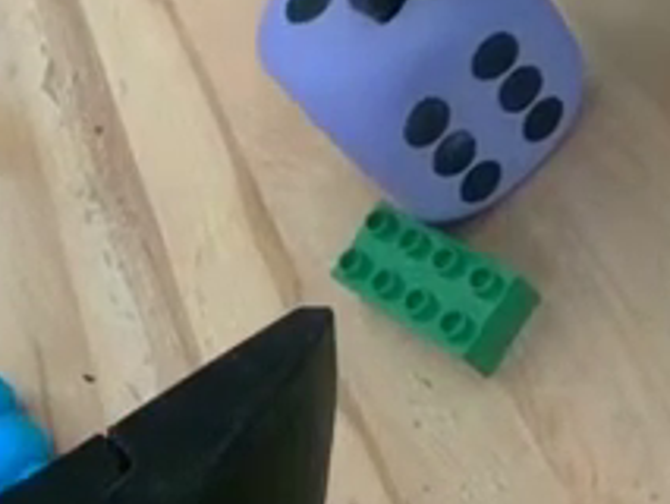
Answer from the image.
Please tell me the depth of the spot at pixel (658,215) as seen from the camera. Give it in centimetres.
31.1

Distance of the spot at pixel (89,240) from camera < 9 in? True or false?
False.

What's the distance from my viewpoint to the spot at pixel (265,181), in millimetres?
413

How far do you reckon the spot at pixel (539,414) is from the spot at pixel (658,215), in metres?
0.072

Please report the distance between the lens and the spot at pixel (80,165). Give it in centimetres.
48.2

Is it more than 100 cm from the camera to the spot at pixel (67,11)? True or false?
False.

